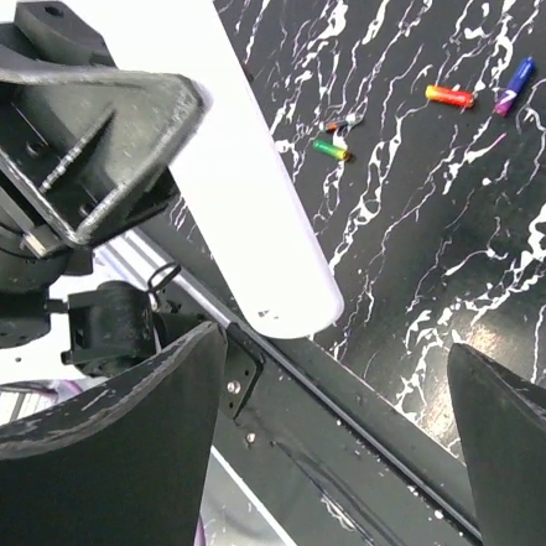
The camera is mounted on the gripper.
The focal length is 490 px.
What left-right shift would put the TCP in line with the orange battery at <438, 94>?
(A) right: 8.8 centimeters
(B) left: 8.8 centimeters
=> (A) right: 8.8 centimeters
The green battery at <337, 152> within 20 centimeters of the fingers' ends?
(A) Yes
(B) No
=> (B) No
64 centimeters forward along the gripper axis — would that still leave it short of the orange battery at <438, 94>?
(A) No
(B) Yes
=> (A) No
